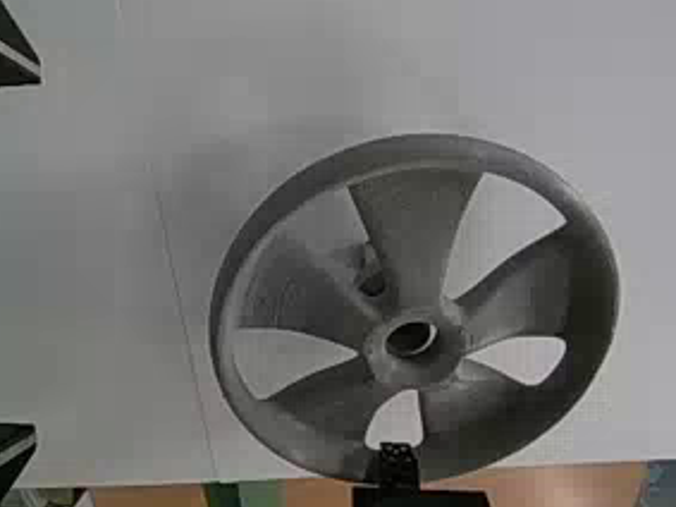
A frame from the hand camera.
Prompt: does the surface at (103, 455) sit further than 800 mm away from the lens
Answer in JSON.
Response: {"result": false}

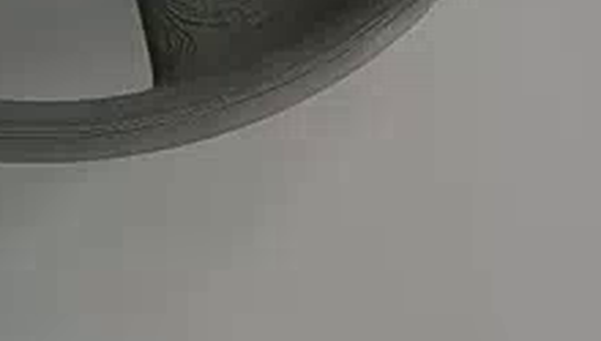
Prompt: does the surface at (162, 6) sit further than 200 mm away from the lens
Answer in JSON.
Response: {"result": false}

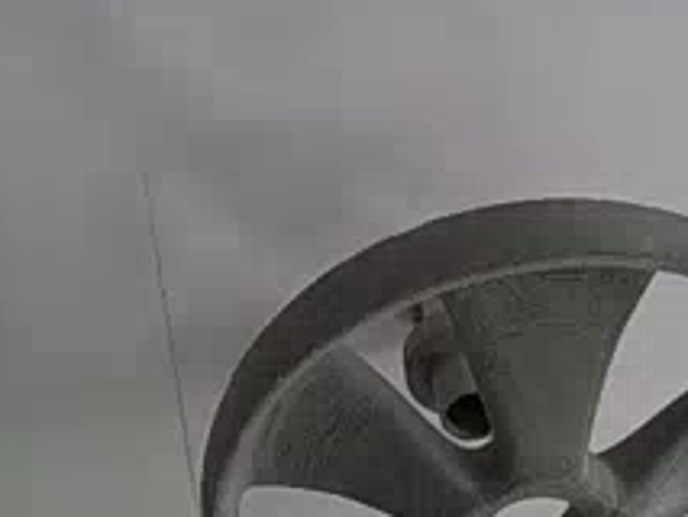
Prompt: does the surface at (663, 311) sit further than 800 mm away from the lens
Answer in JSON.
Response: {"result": false}

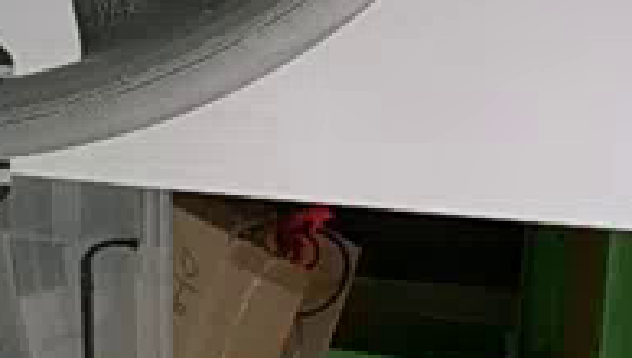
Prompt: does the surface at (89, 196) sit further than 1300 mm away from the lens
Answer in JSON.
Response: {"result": false}

